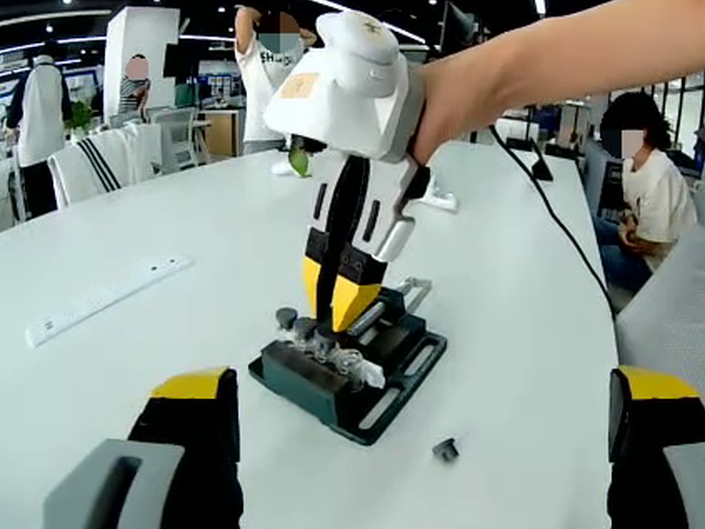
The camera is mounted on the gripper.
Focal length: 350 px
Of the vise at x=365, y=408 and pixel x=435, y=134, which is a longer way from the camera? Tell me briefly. Looks like the vise at x=365, y=408.
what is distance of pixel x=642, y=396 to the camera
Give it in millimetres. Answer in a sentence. The camera is 65 millimetres from pixel x=642, y=396.
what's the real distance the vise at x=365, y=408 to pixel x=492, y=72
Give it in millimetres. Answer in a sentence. They're about 271 millimetres apart.
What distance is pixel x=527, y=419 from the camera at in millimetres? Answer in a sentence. The depth is 252 millimetres.
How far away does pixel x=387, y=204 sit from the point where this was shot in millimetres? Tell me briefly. Close to 219 millimetres.
